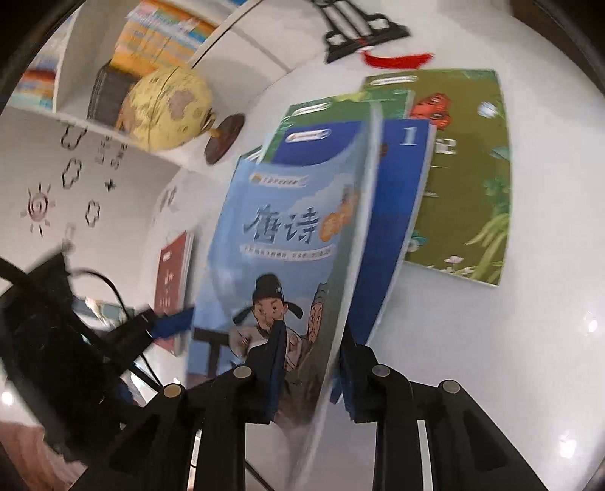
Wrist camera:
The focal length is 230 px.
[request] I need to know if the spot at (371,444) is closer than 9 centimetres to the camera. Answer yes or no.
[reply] No.
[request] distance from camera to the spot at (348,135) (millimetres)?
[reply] 178 millimetres.
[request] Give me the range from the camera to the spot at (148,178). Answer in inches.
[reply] 55.7 inches.
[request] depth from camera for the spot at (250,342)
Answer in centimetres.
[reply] 16.1 centimetres.
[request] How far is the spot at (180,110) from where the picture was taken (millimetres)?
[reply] 292 millimetres.
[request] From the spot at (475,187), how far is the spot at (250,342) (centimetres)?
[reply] 19.6 centimetres.
